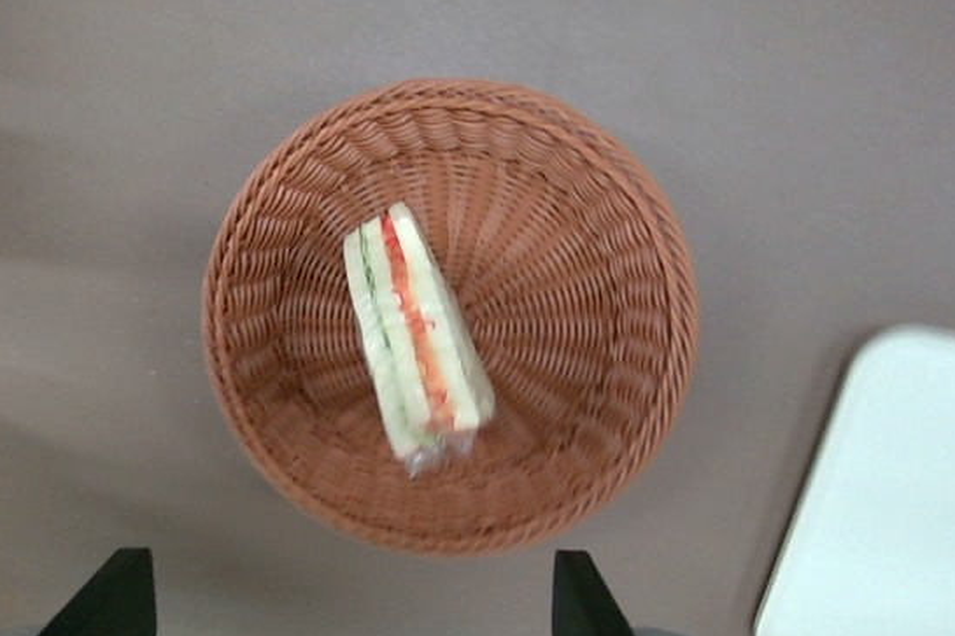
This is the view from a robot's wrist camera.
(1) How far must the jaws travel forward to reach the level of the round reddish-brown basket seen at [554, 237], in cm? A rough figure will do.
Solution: 28 centimeters
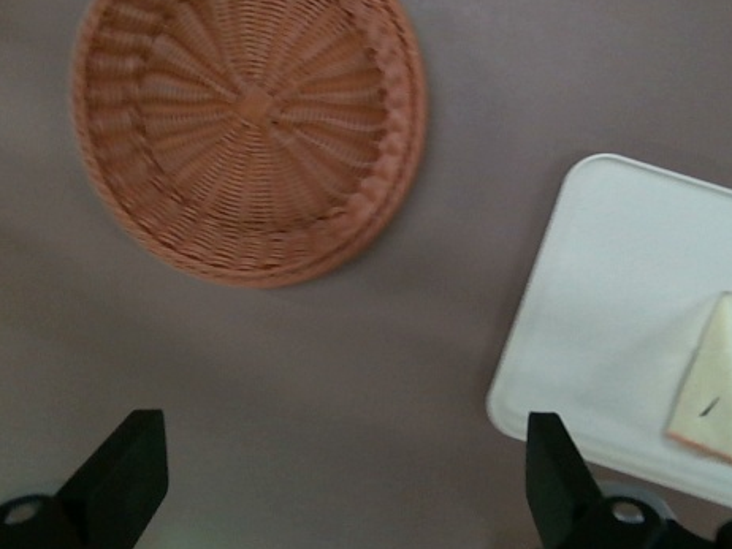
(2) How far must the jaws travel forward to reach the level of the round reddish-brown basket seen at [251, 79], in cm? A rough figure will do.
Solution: 38 centimeters
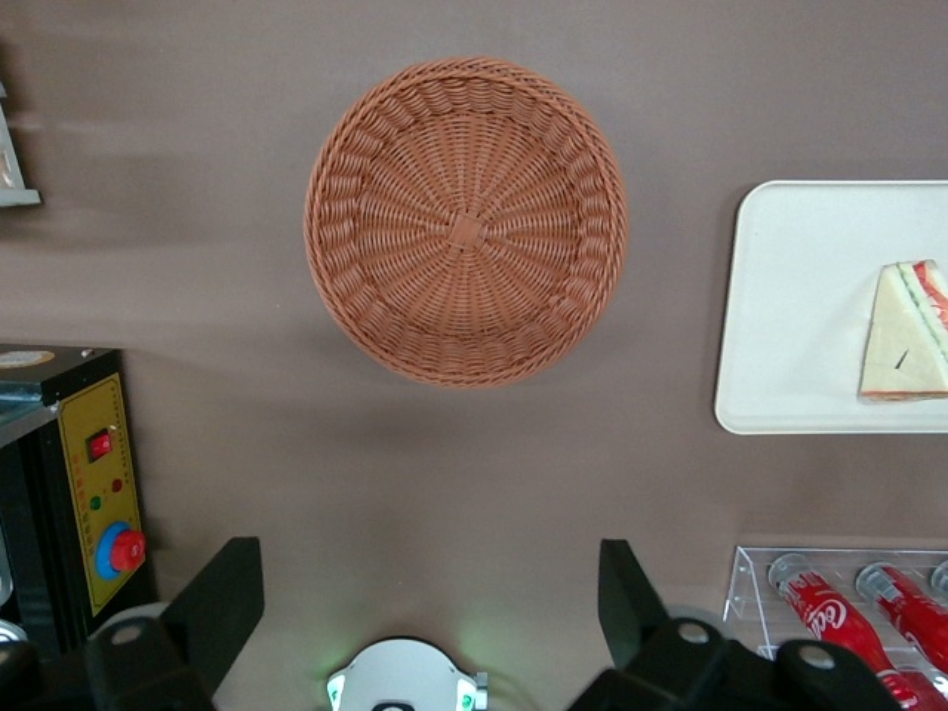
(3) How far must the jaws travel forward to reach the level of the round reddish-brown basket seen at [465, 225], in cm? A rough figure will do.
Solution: 42 centimeters
